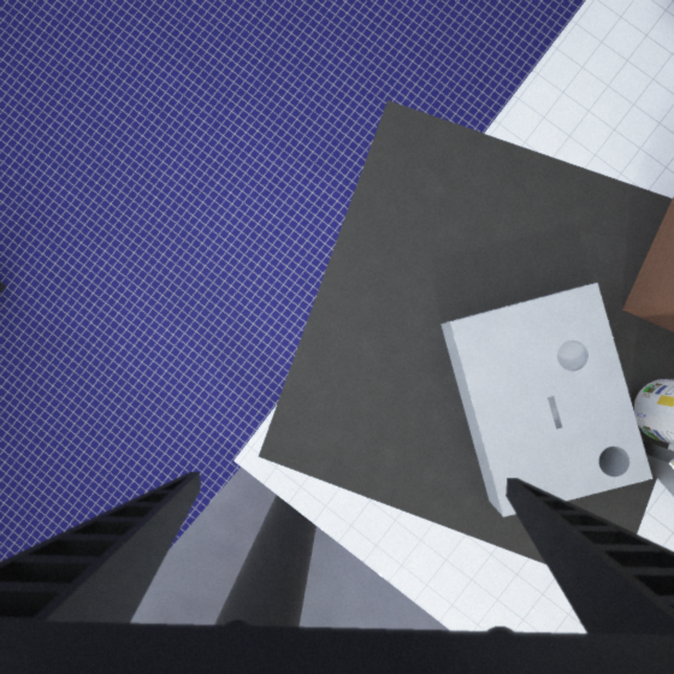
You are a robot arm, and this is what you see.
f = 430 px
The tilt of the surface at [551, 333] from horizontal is 0 deg.
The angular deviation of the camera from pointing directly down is 2 deg.
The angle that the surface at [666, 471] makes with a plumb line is 0 deg.
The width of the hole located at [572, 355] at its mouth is 2.5 centimetres.
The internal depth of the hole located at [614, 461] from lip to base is 3.3 centimetres.
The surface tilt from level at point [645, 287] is 90 deg.
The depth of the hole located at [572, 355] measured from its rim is 0.6 centimetres.
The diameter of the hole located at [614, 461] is 2.4 centimetres.
